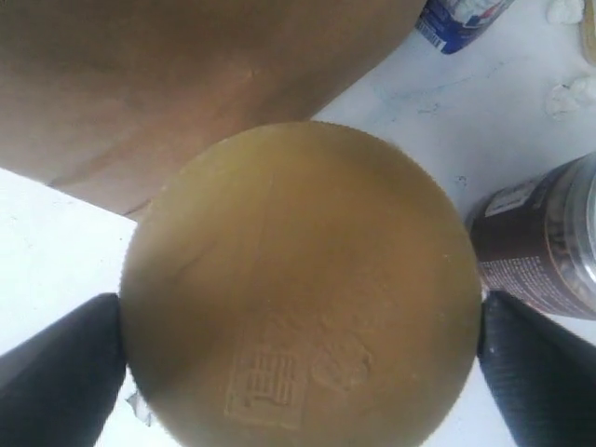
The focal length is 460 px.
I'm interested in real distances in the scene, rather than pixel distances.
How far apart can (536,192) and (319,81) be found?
0.365 feet

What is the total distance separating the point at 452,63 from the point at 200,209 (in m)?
0.26

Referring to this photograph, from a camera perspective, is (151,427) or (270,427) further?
(151,427)

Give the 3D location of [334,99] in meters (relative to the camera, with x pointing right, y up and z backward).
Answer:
(0.025, 0.068, -0.301)

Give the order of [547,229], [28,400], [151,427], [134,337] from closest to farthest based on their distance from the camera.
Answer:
1. [28,400]
2. [134,337]
3. [547,229]
4. [151,427]

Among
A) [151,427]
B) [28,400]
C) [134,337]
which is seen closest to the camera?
[28,400]

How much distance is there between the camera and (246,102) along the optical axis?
0.18m

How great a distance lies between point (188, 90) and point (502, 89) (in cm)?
24.1

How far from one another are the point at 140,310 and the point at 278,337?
3.2 centimetres

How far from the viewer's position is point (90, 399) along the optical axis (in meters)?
0.10

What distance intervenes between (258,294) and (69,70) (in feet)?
0.20

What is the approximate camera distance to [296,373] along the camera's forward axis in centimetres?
9.3

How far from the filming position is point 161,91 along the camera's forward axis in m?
0.13

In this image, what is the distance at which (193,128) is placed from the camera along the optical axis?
163mm

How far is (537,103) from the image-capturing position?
30.3cm

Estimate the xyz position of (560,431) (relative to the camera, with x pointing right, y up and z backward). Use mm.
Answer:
(50, -43, -88)

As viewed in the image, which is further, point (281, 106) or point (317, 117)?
point (317, 117)

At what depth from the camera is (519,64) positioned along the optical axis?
0.31m

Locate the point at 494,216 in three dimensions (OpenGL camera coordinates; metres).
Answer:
(0.103, -0.007, -0.239)

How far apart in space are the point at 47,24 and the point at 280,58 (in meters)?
0.09

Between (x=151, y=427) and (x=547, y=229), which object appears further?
(x=151, y=427)

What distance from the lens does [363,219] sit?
99 mm

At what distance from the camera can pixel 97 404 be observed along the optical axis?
4.11 inches
